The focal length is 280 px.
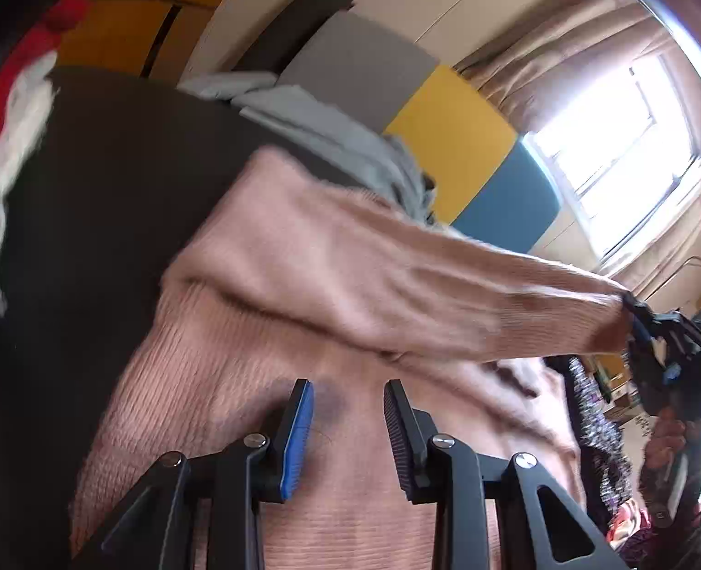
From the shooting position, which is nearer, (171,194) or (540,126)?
(171,194)

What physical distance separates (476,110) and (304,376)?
0.94m

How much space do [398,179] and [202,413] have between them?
62.7 cm

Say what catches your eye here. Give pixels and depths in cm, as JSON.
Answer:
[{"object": "pink knit sweater", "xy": [335, 450], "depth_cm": 11.3}]

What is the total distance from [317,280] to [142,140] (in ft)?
0.75

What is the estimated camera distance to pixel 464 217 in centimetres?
89.2

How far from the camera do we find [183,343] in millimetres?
107

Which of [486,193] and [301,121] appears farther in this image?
[486,193]

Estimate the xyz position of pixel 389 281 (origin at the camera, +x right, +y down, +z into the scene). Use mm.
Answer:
(27, -3, 195)

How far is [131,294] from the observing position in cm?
11.8

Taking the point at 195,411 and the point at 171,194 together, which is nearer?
the point at 195,411

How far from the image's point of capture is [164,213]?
6.39 inches

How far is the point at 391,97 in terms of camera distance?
0.69 metres

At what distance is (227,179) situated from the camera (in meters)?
0.22

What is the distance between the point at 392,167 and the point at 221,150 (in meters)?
0.46

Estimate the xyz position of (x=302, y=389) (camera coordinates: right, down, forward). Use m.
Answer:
(-0.019, 0.040, 0.105)

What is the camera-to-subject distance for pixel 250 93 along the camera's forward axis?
476 millimetres

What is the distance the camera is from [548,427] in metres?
0.24
